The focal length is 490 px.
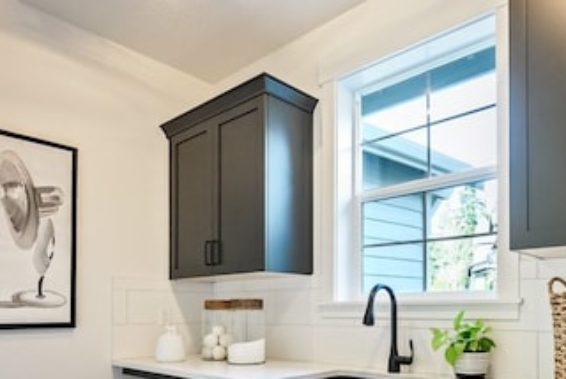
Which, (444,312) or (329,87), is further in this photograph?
(329,87)

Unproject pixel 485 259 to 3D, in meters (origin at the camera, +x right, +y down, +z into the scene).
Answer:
(0.90, 0.31, 2.05)

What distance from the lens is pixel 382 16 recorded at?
101 inches

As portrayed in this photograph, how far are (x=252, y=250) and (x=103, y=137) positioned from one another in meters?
1.16

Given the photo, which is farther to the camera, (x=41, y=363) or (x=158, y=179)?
(x=158, y=179)

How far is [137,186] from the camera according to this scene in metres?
3.20

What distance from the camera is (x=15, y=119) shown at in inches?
110

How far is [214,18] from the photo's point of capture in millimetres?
2896

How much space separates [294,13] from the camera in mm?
2804

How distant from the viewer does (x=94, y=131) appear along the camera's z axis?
3069 mm

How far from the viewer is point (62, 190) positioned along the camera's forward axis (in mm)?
2855

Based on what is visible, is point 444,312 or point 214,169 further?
point 214,169

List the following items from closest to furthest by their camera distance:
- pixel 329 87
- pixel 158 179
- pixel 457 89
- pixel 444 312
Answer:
pixel 444 312
pixel 457 89
pixel 329 87
pixel 158 179

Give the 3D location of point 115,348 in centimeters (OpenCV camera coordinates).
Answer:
(-93, 92, 288)

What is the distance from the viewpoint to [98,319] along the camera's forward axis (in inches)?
113

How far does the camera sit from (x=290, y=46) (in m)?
3.11

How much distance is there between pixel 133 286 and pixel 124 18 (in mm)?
1470

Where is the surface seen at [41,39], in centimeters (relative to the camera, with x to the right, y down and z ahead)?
(-121, -74, 296)

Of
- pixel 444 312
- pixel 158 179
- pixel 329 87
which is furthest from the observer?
pixel 158 179

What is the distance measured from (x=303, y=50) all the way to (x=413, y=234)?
1298mm

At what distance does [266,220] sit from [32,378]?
140cm

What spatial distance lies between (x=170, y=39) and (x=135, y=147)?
0.66 metres

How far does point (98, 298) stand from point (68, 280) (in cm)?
20
